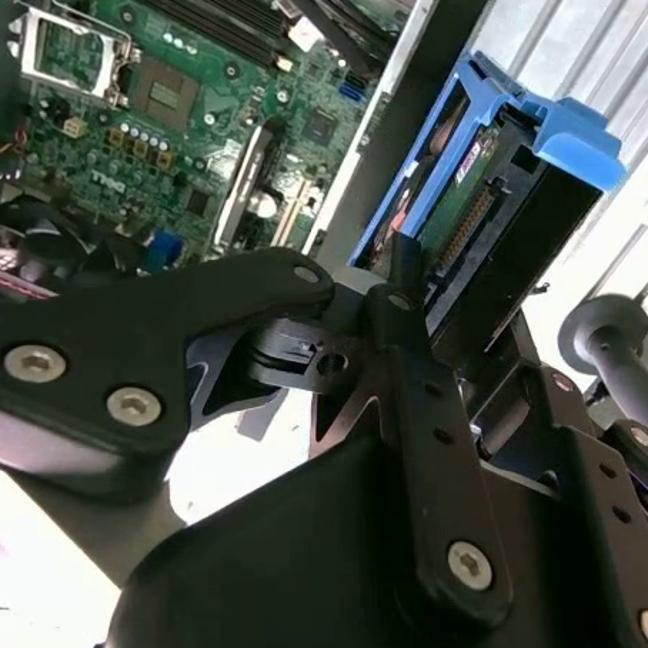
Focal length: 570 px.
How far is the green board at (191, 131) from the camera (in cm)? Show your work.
Real size ≈ 14.9 cm
Edge pixels: (168, 229), (213, 41)
Size in the image = √((213 − 168)² + (229 − 41)²) = 193 px
Distance from the camera = focal length × real size / size in the image = 570 × 14.9 / 193 = 44.0 cm
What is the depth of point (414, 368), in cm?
9.5
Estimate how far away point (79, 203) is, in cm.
45.2
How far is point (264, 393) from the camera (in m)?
0.108
